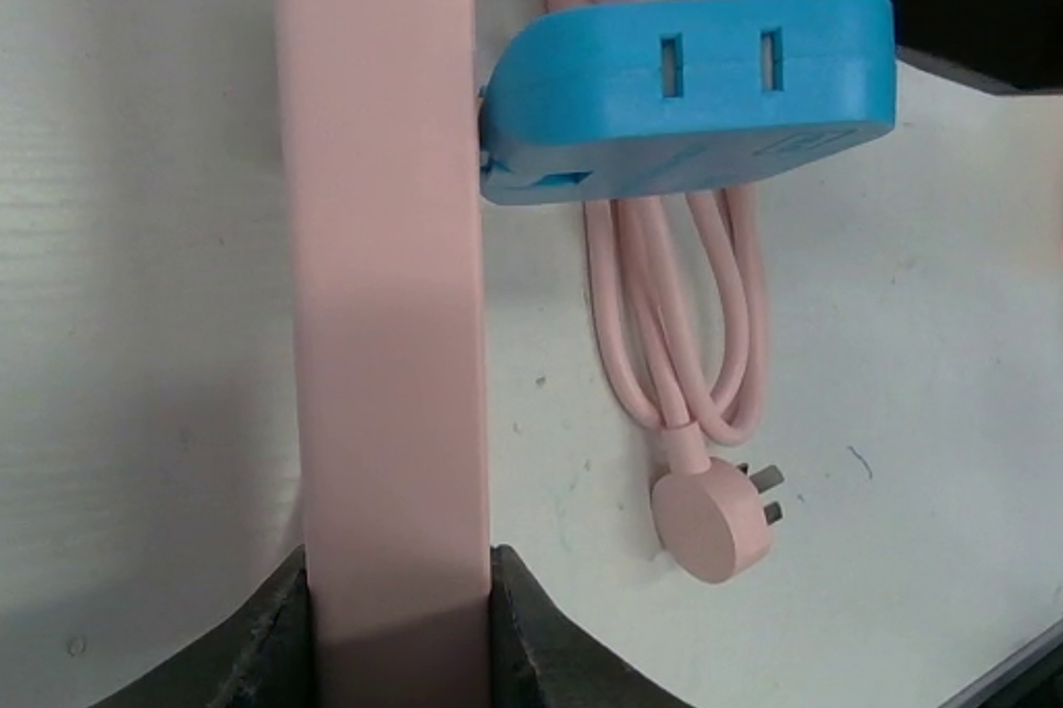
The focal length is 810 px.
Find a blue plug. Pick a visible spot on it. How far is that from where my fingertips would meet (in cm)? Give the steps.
Where the fingertips would meet: pixel (410, 553), depth ≈ 14.8 cm
Blue plug: pixel (634, 100), depth ≈ 9.7 cm
Ahead = object depth − fingertip depth = 9.7 − 14.8 = -5.1 cm
Right of the fingertips ≈ 3.0 cm
Down from the fingertips ≈ -6.3 cm
Total distance = √(ahead² + right² + down²) = √((-5.1)² + 3.0² + (-6.3)²) = 8.6 cm
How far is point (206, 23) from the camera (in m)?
0.170
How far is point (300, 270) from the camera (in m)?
0.110
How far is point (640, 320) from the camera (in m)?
0.244
